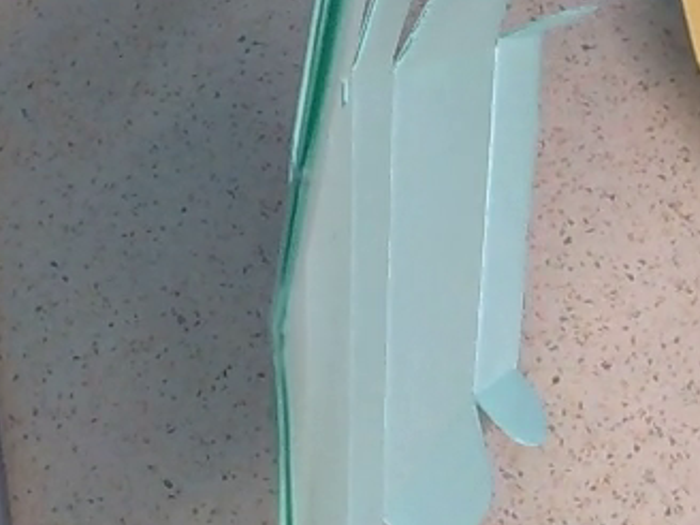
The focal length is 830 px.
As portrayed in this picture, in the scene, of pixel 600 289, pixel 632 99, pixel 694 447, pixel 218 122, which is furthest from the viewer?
pixel 218 122

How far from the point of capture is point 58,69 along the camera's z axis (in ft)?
1.643

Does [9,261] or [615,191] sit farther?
[9,261]

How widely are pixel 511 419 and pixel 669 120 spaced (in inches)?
6.90

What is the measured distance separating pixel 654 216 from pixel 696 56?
7.7cm

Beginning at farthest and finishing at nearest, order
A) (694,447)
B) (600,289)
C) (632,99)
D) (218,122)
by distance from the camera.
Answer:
(218,122) > (632,99) > (600,289) > (694,447)

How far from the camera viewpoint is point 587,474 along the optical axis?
1.264 ft

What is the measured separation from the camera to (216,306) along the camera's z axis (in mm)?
436

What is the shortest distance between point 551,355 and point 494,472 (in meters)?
0.063

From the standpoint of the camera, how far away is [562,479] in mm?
386

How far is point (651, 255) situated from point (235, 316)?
0.688 ft

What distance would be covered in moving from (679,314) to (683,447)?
6.2 cm

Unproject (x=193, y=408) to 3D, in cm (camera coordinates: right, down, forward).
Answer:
(-8.1, 7.5, 42.0)

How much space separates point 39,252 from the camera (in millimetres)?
461

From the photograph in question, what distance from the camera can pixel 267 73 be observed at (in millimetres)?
479

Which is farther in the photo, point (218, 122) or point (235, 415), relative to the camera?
point (218, 122)

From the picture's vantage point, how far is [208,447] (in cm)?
41.2

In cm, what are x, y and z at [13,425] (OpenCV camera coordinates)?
(-18.0, 8.7, 42.9)

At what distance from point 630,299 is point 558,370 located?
1.95 inches

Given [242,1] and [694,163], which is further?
[242,1]

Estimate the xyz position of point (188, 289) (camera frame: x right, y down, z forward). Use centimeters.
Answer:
(-8.7, 1.5, 44.1)

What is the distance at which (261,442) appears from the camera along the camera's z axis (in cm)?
41.0

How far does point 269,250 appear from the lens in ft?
1.455
